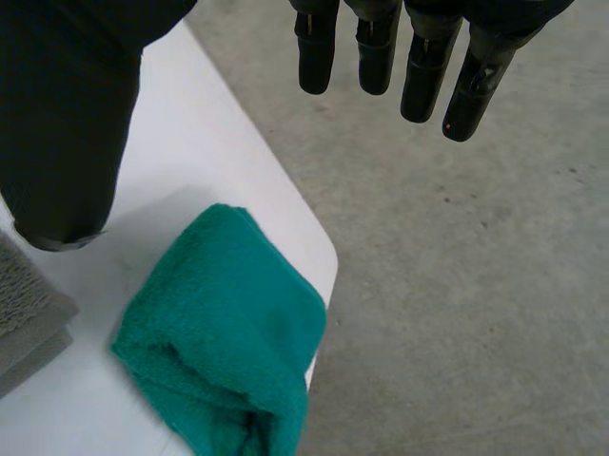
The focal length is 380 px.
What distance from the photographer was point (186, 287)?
25.6 centimetres

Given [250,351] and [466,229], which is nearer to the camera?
[250,351]

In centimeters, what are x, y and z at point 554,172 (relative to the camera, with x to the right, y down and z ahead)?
(37.7, -7.8, 55.3)

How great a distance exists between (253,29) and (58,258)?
451 millimetres

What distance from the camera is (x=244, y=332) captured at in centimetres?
27.8

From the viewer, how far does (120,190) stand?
31.8cm

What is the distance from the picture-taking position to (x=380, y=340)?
0.767 meters

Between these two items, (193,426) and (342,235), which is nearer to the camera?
(193,426)

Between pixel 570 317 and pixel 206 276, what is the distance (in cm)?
66.7

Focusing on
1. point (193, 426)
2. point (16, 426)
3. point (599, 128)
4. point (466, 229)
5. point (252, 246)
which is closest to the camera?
point (16, 426)

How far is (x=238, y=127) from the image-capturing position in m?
0.565

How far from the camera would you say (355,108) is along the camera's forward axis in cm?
57.7

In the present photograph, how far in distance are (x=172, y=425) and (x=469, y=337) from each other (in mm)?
628

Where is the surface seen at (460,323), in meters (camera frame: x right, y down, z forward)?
(0.301, 0.187, 0.707)

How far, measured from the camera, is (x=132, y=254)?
0.981ft

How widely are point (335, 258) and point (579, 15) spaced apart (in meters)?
0.476

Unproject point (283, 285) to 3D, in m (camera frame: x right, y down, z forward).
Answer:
(-0.018, 0.060, 0.370)

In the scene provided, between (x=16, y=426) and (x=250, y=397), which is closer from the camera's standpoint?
(x=16, y=426)

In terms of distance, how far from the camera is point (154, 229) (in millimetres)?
330

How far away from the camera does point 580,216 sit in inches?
22.49

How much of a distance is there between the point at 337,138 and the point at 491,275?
0.359m

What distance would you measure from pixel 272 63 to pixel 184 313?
455mm

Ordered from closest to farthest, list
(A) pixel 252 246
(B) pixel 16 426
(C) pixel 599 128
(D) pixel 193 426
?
(B) pixel 16 426
(D) pixel 193 426
(A) pixel 252 246
(C) pixel 599 128
